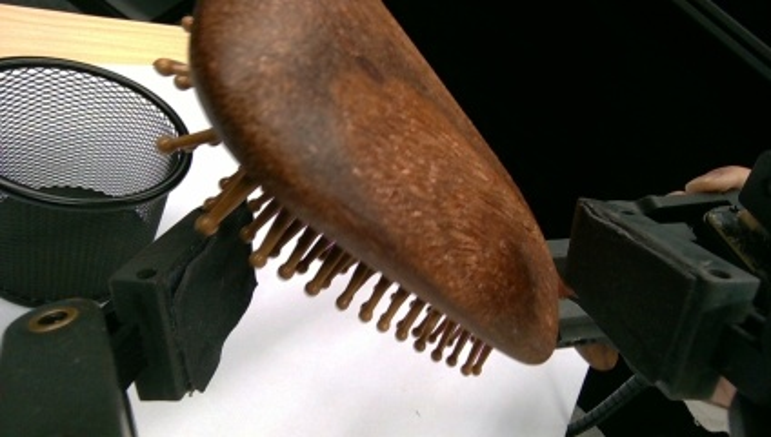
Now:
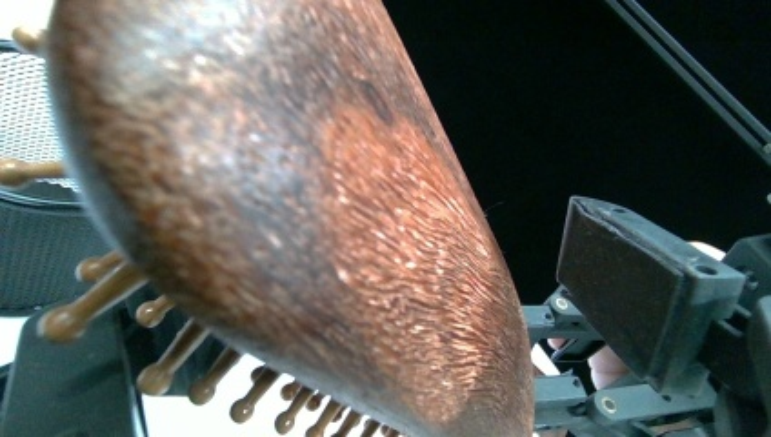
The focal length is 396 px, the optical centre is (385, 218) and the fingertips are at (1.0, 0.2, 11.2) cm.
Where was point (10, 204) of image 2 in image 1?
[48, 204]
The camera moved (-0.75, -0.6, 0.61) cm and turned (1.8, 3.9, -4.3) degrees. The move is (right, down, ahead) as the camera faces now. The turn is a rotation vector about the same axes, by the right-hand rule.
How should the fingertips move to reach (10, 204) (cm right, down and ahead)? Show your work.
Same point in image 1: (48, 204)
Lens distortion: small
Corrected for the turn = (48, 204) rotated by (-1.8, -3.9, 4.3) degrees = (1, 188)
Parallax in y = 188 - 204 = -16 px
Pixels from centre = 188 - 218 = -30 px
Depth = (focal length * move down - pixels from centre * move ahead) / parallax = (396 * (-0.6) - (-30) * 0.61) / (-16) = (-237.6 - (-18.3)) / (-16) = -219.3 / (-16) = 13.7 cm
Right of the camera = (x - centre x) * depth / focal length = (10 - 385) * 13.7 / 396 = -13.0 cm
Down from the camera = (y - centre y) * depth / focal length = (204 - 218) * 13.7 / 396 = -0.5 cm
Offset = (right, down, depth) - fingertips = (-13.0, -0.5, 13.7) - (1.0, 0.2, 11.2) = (-14.0, -0.7, 2.5) cm
Is that point where the fingertips would close? no
